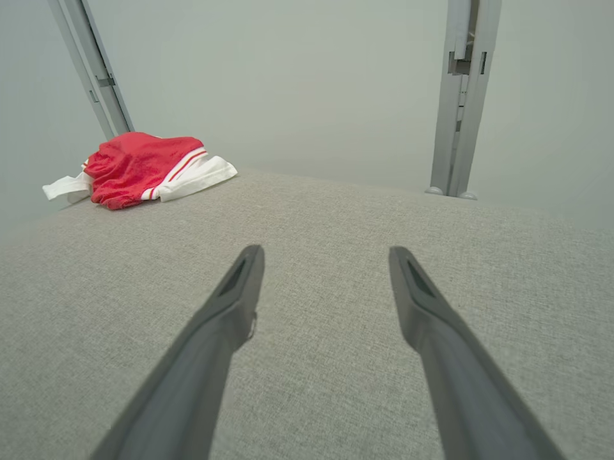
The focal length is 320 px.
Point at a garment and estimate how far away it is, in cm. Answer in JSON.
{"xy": [146, 167], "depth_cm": 47.3}
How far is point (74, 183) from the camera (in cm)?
49.4
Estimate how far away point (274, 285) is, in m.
0.270
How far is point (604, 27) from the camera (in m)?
0.435
